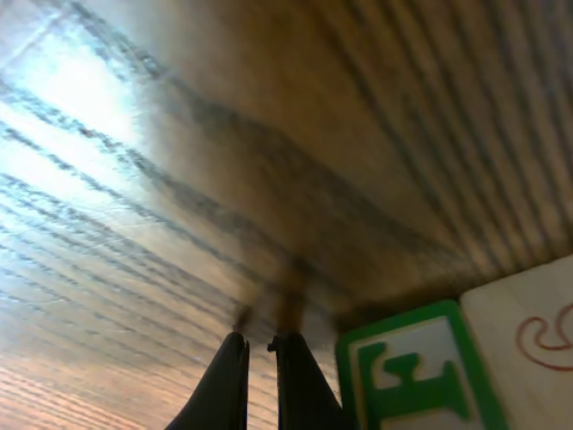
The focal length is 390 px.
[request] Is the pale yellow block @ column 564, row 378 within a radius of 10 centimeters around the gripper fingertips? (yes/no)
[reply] Yes
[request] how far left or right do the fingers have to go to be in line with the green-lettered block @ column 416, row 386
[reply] Right: 3.1 centimeters
